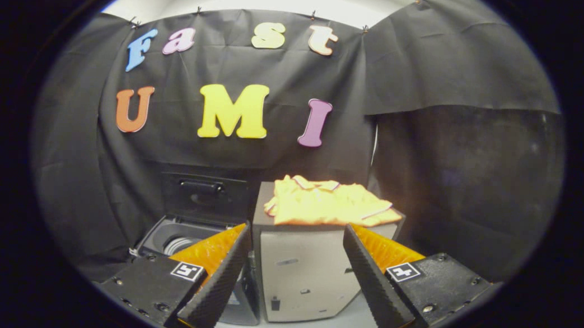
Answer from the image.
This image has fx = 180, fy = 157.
* **the pale boxy cabinet camera range:** 404 millimeters
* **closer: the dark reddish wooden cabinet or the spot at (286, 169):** dark reddish wooden cabinet not found
